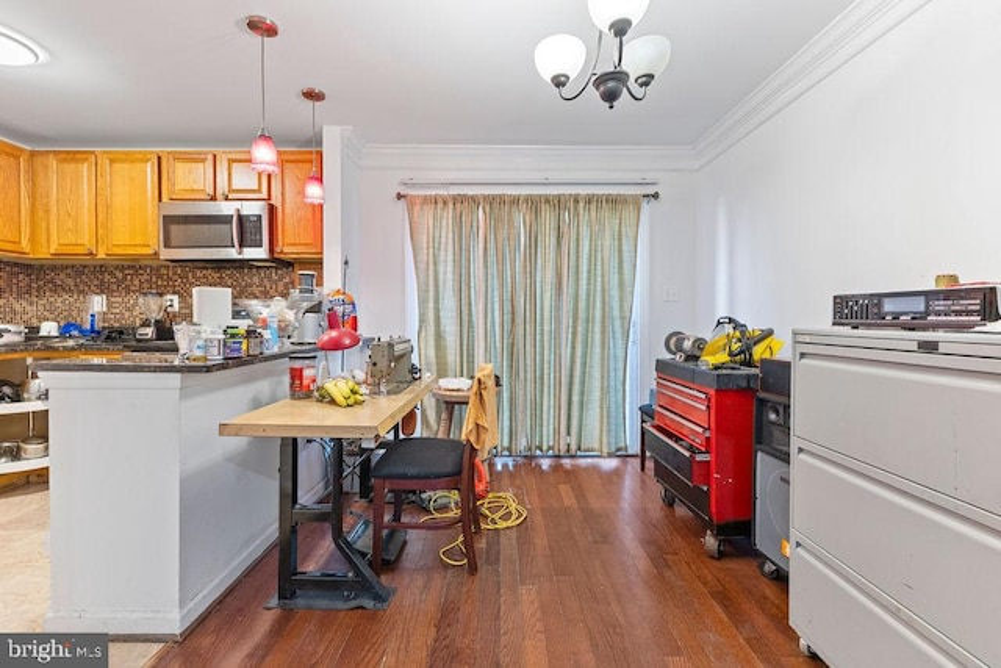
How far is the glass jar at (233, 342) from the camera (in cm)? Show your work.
Opposite edges: (234, 326), (234, 358)
Actual span ≈ 13.5 cm
Span in pixels = 358 − 326 = 32 px
Focal length ≈ 460 px
Depth = focal length × actual span ÷ span in pixels = 460 × 13.5 ÷ 32 = 194.1 cm
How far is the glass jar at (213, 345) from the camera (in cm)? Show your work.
Opposite edges: (215, 329), (215, 361)
Actual span ≈ 12.5 cm
Span in pixels = 361 − 329 = 32 px
Depth = focal length × actual span ÷ span in pixels = 460 × 12.5 ÷ 32 = 179.7 cm
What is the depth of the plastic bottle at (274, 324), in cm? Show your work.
Opposite edges: (272, 298), (278, 350)
Actual span ≈ 29.4 cm
Span in pixels = √((278 − 272)² + (350 − 298)²) = 52 px
Depth = focal length × actual span ÷ span in pixels = 460 × 29.4 ÷ 52 = 260.1 cm
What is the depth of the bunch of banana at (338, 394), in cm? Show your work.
Opposite edges: (316, 392), (364, 392)
Actual span ≈ 19.7 cm
Span in pixels = 364 − 316 = 48 px
Depth = focal length × actual span ÷ span in pixels = 460 × 19.7 ÷ 48 = 188.8 cm
